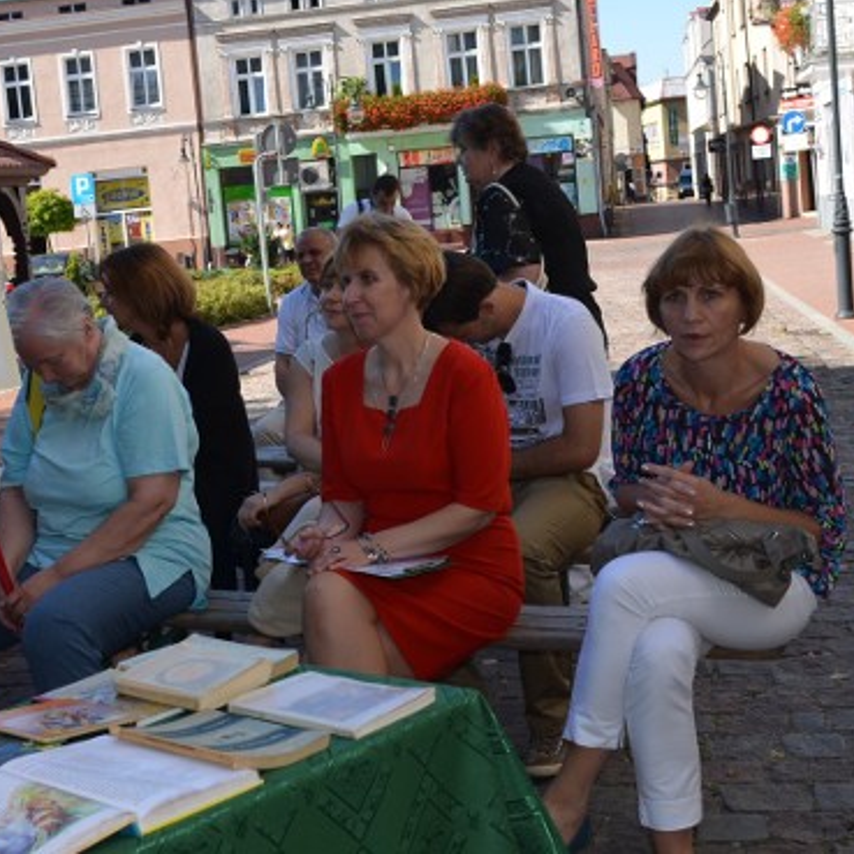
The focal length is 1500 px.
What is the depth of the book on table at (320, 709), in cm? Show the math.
Opposite edges: (229, 709), (436, 691)
Actual span ~ 38.2 cm
Span in the image = sqrt((436 - 229)**2 + (709 - 691)**2) = 208 px
Depth = focal length * actual span / span in the image = 1500 * 38.2 / 208 = 275.5 cm
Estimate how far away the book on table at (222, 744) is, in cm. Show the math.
Opposite edges: (116, 732), (330, 740)
Actual span ~ 37.1 cm
Span in the image = sqrt((330 - 116)**2 + (740 - 732)**2) = 214 px
Depth = focal length * actual span / span in the image = 1500 * 37.1 / 214 = 260.0 cm
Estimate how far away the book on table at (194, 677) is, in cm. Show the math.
Opposite edges: (113, 678), (297, 654)
Actual span ~ 36.3 cm
Span in the image = sqrt((297 - 113)**2 + (678 - 654)**2) = 186 px
Depth = focal length * actual span / span in the image = 1500 * 36.3 / 186 = 292.7 cm
